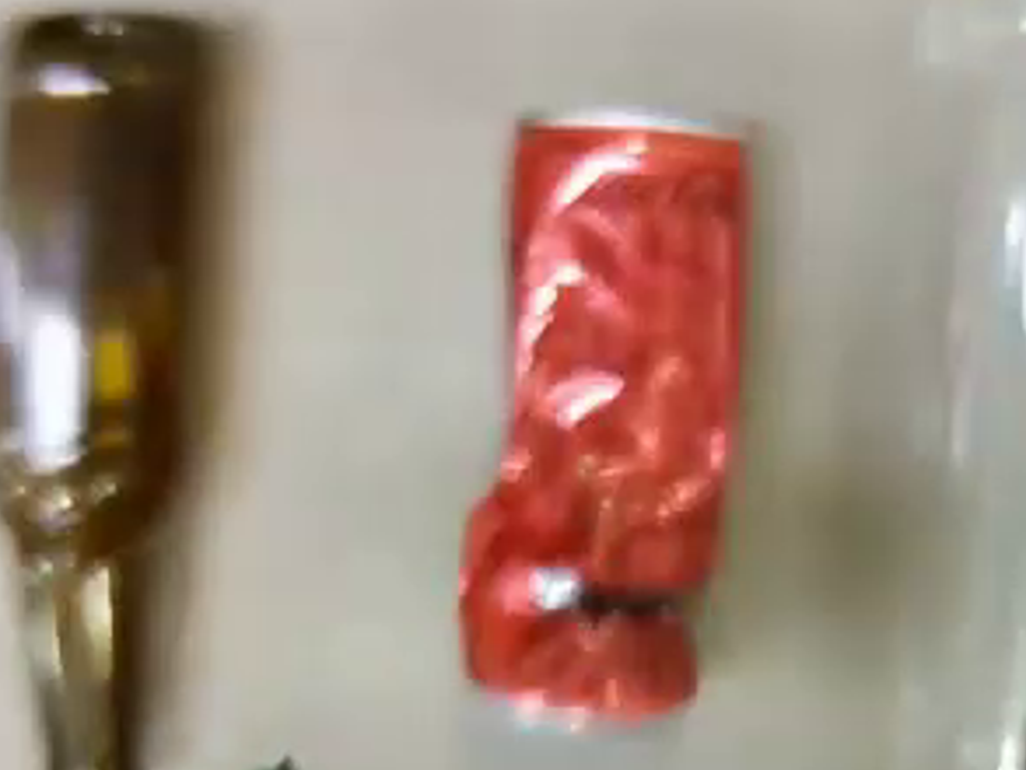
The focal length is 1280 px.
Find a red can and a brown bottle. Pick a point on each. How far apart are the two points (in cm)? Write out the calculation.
Red can: pixel (593, 540), depth ≈ 25.5 cm
Brown bottle: pixel (103, 89), depth ≈ 25.0 cm
Difference in the image plane ≈ 14.3 cm
Depth difference = 25.5 − 25.0 = 0.5 cm
Straight-line distance = √(difference in the image plane² + depth difference²) = √(14.3² + 0.5²) = 14.3 cm
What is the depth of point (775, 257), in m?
0.29
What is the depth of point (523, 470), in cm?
25.7
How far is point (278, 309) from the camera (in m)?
0.30
